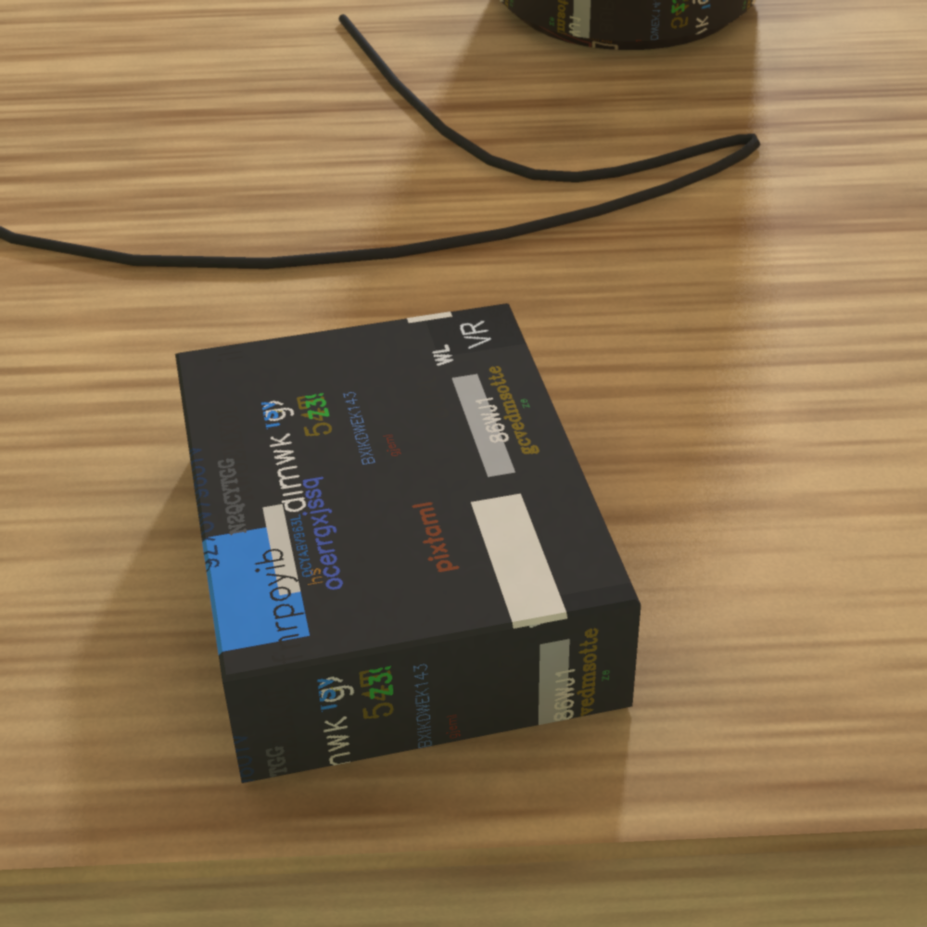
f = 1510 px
1. Which one is deeper in the image, the spot at (584, 450) or the box at pixel (399, 542)?
The spot at (584, 450) is more distant.
2. What distance is the spot at (191, 510) from the camera at? Round it.
0.33 metres.
3. Which has the larger distance to the camera, the spot at (306, 605) or the spot at (879, 310)?
The spot at (879, 310) sits farther back.
4. Distance of the spot at (879, 310) relative to the box at pixel (399, 542)? Round it.
roughly 0.16 metres
